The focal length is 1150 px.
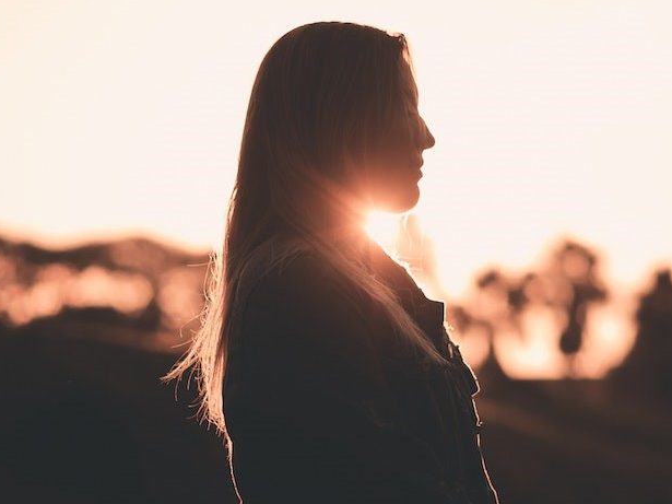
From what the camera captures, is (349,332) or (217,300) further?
(217,300)

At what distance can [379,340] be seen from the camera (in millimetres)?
2725

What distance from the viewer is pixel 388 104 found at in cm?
294

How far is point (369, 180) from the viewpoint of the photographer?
9.61 ft

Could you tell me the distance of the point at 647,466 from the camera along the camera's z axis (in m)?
45.0

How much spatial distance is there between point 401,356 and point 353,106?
649mm

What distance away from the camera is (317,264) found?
269 centimetres

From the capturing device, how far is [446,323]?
10.5ft

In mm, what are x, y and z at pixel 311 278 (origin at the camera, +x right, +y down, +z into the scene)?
(-55, 60, 2643)

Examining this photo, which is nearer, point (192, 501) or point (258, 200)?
point (258, 200)

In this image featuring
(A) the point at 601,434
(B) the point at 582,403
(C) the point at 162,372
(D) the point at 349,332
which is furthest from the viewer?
(B) the point at 582,403

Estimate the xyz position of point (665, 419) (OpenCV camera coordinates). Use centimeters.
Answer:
(1877, 950, 6511)

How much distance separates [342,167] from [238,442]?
0.73 m

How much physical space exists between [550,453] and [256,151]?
4286 cm

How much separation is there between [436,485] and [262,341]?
1.66ft

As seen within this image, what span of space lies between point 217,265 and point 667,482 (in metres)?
41.5

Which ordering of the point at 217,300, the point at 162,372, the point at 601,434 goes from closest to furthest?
the point at 217,300 < the point at 162,372 < the point at 601,434

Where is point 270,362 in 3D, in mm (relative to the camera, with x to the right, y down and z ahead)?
(-147, 248, 2588)

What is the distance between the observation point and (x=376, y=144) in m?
2.93

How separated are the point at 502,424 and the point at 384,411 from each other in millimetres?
46855

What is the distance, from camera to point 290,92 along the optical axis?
2.94m

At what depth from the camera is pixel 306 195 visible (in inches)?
114
